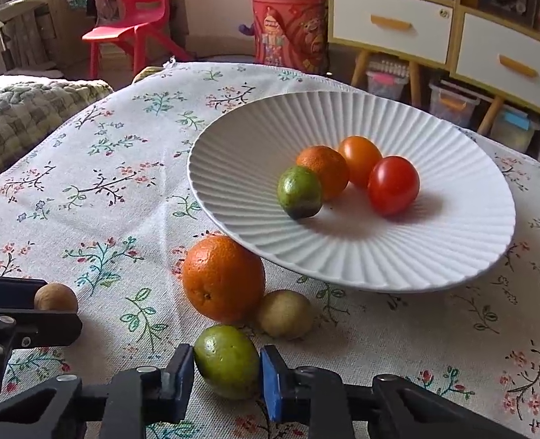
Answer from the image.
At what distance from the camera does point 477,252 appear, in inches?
6.7
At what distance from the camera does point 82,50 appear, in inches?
65.3
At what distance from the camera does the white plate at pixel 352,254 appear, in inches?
7.3
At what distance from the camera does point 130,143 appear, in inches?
12.2
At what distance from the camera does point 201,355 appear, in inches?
5.1
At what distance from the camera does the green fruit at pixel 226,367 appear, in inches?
4.9
